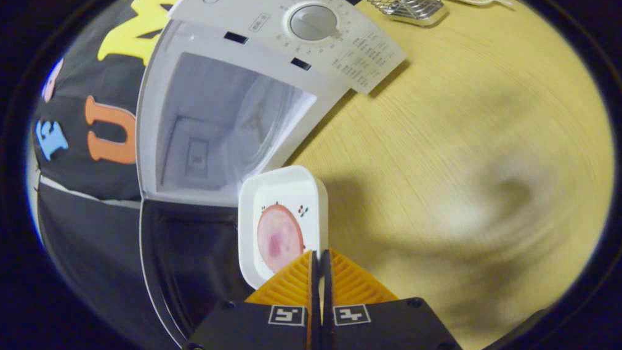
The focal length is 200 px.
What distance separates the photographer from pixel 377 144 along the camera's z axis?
23.0cm

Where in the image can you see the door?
(183,268)

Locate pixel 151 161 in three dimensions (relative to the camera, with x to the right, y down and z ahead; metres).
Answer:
(-0.272, -0.034, 0.269)

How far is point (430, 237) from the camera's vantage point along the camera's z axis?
0.17 metres

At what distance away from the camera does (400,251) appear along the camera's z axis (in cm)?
18.6

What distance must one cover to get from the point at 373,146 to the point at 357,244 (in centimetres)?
13.4

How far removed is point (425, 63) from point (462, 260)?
259 millimetres

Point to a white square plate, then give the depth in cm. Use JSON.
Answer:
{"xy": [281, 195], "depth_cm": 21.9}

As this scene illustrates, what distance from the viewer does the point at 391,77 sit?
0.737 ft

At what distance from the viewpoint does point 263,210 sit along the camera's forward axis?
0.783 feet

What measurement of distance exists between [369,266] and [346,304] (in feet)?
0.49

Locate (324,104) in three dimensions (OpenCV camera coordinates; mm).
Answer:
(19, -110, 263)

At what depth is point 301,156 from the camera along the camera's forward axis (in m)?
0.32

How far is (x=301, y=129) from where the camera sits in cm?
28.8

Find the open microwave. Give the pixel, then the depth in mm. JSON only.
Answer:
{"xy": [263, 40], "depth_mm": 141}

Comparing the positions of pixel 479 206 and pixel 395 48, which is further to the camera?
pixel 395 48

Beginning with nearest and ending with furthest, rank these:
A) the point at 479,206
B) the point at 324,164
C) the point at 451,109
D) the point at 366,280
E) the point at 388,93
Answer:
1. the point at 366,280
2. the point at 479,206
3. the point at 451,109
4. the point at 388,93
5. the point at 324,164

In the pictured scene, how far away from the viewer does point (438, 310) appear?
0.13 metres

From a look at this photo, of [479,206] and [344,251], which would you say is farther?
[344,251]

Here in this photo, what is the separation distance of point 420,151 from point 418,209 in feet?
0.22
